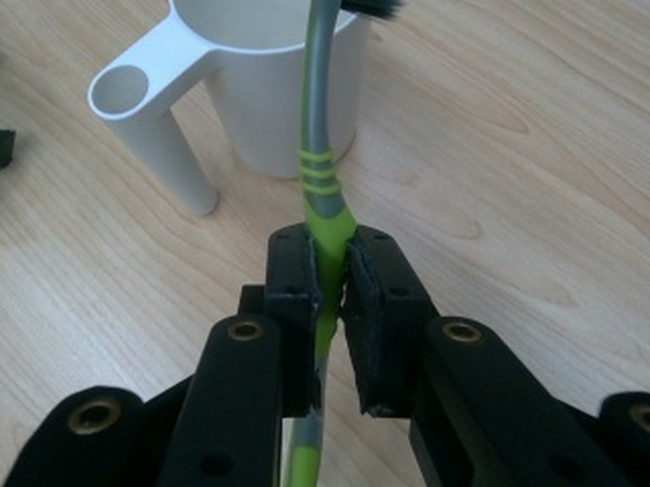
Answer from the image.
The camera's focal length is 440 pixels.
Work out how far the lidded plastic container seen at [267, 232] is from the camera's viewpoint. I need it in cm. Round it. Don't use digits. Not in view
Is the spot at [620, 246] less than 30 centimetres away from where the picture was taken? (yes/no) Yes
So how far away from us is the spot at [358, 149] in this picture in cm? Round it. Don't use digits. Twenty-four centimetres
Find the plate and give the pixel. Not in view
